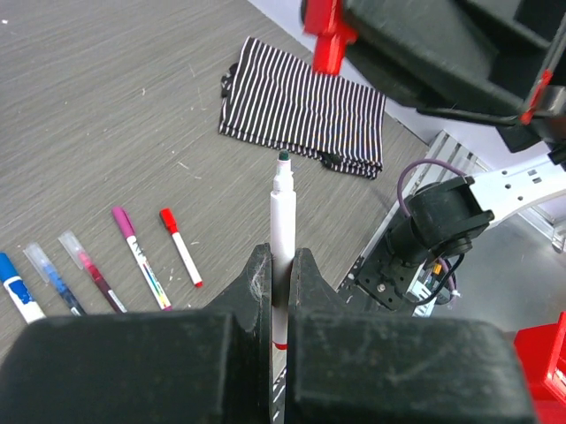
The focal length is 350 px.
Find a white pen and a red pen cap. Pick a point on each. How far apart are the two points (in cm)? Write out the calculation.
White pen: at (284, 196), depth ≈ 11.6 cm
Red pen cap: at (168, 218), depth ≈ 41.5 cm
Offset in the image plane ≈ 13.9 cm
Depth offset = 41.5 - 11.6 = 29.9 cm
Distance = √(offset in the image plane² + depth offset²) = √(13.9² + 29.9²) = 33.0 cm
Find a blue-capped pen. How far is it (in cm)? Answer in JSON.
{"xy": [38, 258], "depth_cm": 35.6}
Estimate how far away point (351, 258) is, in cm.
48.8
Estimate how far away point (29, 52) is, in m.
0.472
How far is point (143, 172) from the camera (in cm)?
44.6
